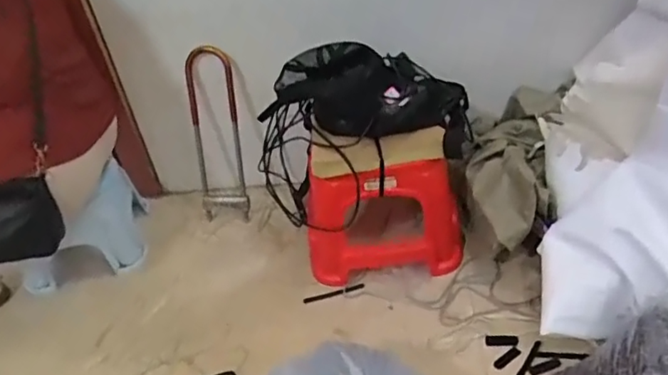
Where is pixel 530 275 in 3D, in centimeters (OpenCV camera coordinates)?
(40.9, 18.2, 117.1)

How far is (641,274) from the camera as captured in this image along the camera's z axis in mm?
911

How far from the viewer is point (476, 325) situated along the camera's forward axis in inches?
41.41

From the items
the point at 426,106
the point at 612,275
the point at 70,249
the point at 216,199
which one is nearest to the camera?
the point at 612,275

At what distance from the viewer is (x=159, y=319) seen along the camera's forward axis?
1105 mm

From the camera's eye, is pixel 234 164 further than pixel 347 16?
Yes

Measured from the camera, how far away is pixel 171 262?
3.879ft

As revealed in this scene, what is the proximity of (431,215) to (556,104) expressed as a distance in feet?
1.23

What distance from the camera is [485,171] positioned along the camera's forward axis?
3.745ft

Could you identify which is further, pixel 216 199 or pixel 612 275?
pixel 216 199

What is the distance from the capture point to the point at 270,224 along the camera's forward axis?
1.40 m

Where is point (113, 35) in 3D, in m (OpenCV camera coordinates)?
(-0.486, -0.337, 1.271)

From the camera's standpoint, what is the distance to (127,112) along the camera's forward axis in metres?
1.31

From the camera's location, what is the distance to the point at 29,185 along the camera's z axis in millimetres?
989

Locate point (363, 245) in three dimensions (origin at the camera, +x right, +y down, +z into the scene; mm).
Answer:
(58, 115, 1119)

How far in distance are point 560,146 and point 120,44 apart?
98.2 cm

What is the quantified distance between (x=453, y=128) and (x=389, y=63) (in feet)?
0.56

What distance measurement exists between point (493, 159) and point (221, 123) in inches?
23.98

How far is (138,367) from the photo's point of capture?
3.506ft

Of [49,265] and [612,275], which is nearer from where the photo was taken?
[612,275]

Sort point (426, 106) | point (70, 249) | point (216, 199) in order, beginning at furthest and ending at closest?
point (216, 199)
point (70, 249)
point (426, 106)

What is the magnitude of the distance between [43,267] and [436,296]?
820mm

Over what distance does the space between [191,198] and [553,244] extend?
872mm
